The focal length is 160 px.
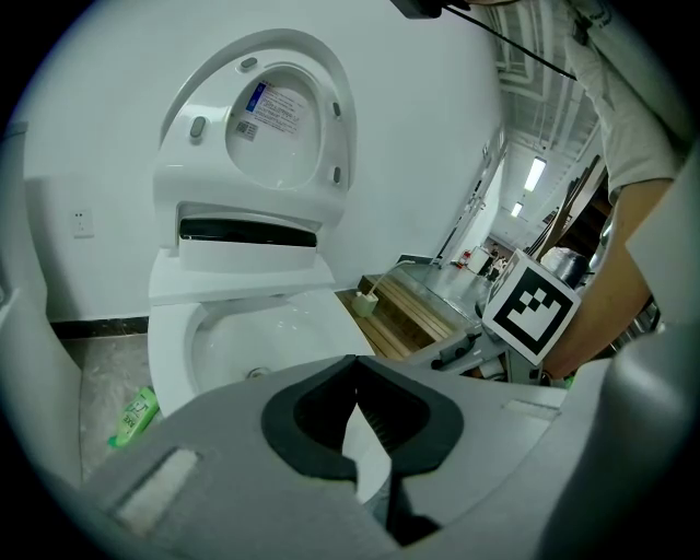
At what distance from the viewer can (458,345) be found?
156mm

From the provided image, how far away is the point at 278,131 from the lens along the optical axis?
29.2 cm

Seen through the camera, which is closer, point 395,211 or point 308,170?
point 308,170

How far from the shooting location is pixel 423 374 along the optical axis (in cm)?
7.6

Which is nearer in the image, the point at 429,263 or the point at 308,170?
the point at 308,170

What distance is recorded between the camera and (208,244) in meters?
0.240

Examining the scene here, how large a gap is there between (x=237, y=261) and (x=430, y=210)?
1355mm

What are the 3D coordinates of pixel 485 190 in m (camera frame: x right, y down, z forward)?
(1.633, -1.051, 1.543)

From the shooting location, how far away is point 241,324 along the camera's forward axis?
0.364 metres

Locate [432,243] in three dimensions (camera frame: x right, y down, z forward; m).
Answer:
(0.871, -0.360, 1.633)

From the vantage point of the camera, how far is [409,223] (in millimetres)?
1124

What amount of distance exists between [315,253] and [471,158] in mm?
1757

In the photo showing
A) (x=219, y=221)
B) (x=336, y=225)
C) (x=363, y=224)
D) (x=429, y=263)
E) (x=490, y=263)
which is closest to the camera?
(x=219, y=221)

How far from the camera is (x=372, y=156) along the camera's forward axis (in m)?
0.621

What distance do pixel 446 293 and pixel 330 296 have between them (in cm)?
141.9

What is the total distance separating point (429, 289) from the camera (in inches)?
53.74

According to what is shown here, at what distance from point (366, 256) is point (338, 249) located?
25.6 cm
